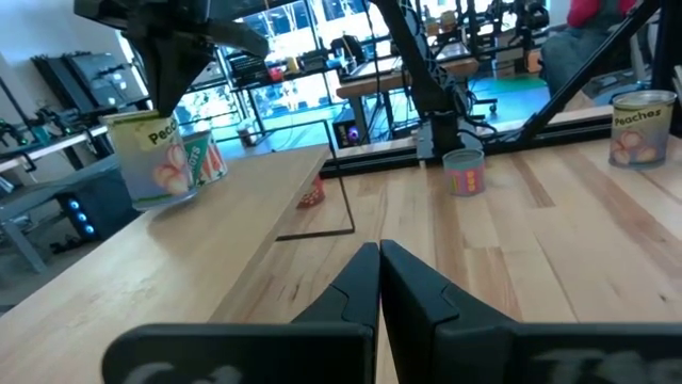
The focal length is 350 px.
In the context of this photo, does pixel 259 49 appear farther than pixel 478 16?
No

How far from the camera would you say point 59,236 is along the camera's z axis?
2.979 meters

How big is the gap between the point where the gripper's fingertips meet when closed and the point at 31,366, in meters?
0.240

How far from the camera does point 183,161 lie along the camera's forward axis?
1.225 feet

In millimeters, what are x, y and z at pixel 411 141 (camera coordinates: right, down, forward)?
(159, -128, 812)

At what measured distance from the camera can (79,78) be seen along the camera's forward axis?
11.674 feet

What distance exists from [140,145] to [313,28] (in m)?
3.627

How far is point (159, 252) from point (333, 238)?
27.8 centimetres

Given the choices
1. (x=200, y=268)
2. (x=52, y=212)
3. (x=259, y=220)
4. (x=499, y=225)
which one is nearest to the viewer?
(x=200, y=268)

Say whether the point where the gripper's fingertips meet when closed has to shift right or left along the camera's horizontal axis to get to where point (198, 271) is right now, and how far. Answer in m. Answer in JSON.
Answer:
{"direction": "left", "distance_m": 0.120}

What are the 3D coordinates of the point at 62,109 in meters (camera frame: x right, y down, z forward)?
(-2.979, -0.911, 3.605)

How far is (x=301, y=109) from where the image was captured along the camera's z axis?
3816 mm

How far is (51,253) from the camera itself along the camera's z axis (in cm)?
287.1

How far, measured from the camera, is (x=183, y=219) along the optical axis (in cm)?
35.6

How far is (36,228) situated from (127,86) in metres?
1.817

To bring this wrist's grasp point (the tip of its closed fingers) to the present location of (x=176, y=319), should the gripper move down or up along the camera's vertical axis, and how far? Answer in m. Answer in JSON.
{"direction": "down", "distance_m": 0.059}

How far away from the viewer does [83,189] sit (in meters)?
2.806

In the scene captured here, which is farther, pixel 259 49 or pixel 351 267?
pixel 259 49

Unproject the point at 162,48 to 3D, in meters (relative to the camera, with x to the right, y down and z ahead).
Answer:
(-0.170, -0.138, 0.320)

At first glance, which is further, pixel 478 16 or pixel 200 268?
pixel 478 16

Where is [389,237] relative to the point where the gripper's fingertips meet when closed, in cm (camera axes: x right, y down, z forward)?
(5.6, 4.2, 39.7)

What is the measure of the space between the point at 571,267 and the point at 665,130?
0.961ft

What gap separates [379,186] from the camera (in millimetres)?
670

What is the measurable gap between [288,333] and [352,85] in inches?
81.35

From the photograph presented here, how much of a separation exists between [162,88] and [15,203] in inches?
124.54

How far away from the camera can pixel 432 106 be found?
636 mm

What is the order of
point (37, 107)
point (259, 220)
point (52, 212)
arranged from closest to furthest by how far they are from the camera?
point (259, 220) → point (52, 212) → point (37, 107)
